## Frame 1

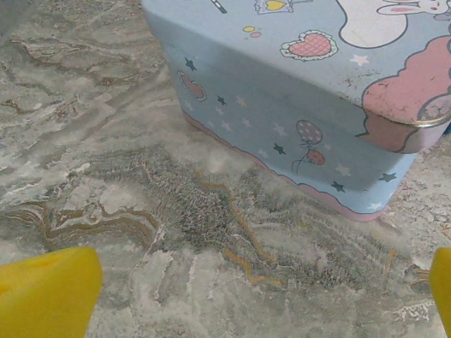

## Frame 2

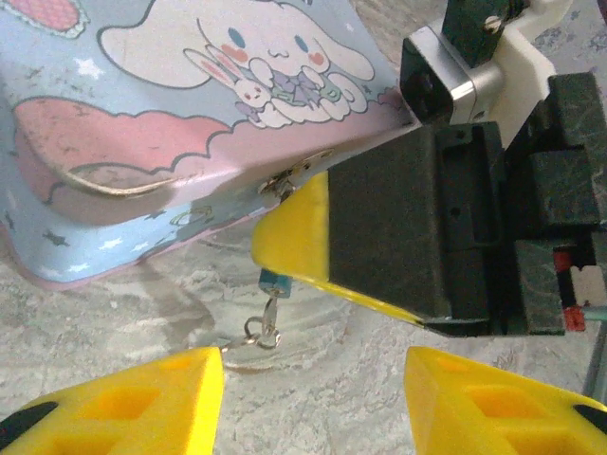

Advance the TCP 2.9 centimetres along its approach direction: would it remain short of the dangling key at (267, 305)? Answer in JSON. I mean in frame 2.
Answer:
{"value": true}
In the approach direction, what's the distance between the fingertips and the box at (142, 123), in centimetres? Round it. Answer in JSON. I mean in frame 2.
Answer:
{"value_cm": 2}
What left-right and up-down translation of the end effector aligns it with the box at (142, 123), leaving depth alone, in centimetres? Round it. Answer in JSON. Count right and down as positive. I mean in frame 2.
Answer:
{"right_cm": -4, "down_cm": -6}
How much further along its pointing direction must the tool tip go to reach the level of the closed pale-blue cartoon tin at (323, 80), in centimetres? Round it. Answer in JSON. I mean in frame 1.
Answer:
{"value_cm": 4}
